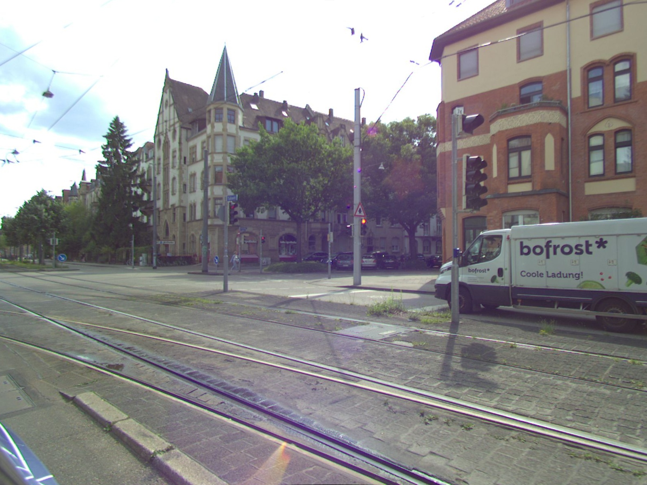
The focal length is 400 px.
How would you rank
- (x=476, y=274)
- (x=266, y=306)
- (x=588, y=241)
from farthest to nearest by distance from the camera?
(x=266, y=306)
(x=476, y=274)
(x=588, y=241)

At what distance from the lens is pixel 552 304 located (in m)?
9.13

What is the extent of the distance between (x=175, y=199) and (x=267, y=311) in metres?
45.2

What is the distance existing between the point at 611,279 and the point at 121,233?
59.2 metres

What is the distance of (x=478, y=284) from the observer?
10.1m

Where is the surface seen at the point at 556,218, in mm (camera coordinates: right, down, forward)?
(11016, -1119, 18845)

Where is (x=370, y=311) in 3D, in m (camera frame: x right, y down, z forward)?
(1.30, 1.83, 11.08)

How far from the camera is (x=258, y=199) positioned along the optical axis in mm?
31764

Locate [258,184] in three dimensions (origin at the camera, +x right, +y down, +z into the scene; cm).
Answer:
(-610, -523, 3786)

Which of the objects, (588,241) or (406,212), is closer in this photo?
(588,241)

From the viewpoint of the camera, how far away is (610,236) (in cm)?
805

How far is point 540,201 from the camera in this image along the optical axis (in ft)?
63.4

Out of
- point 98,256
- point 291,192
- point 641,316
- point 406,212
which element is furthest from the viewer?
point 98,256

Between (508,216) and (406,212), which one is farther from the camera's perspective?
(406,212)

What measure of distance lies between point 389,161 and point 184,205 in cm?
2651

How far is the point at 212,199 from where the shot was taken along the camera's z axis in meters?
45.6

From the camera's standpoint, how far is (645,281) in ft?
24.9

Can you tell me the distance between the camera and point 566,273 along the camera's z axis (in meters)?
8.63

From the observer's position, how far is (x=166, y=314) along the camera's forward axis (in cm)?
1118

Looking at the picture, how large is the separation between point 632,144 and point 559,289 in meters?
14.5

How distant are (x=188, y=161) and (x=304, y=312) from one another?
4581cm

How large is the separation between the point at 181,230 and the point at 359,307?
4431 centimetres
